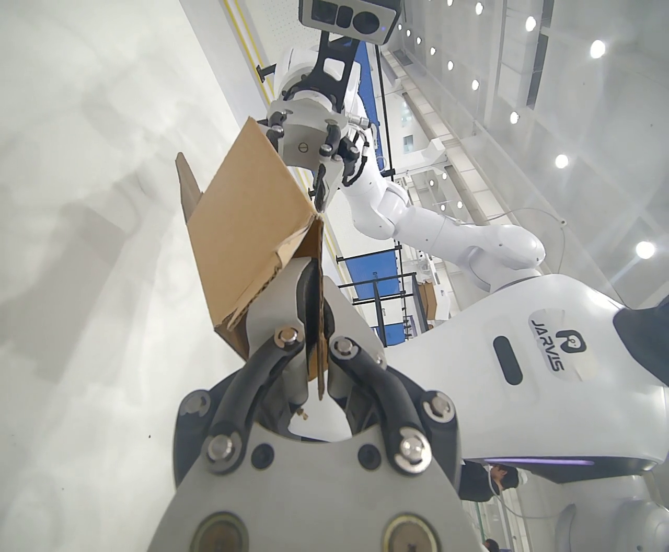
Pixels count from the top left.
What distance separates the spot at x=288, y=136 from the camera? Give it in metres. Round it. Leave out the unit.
0.2

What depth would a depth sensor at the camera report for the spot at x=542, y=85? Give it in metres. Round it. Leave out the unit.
3.3

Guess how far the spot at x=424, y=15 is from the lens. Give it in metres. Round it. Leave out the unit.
5.1

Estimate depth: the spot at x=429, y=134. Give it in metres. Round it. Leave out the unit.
5.7

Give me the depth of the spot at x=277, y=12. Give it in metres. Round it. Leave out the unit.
2.1

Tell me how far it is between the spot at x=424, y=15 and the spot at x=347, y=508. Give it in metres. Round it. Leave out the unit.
8.2

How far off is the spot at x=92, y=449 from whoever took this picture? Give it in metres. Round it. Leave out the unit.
0.2

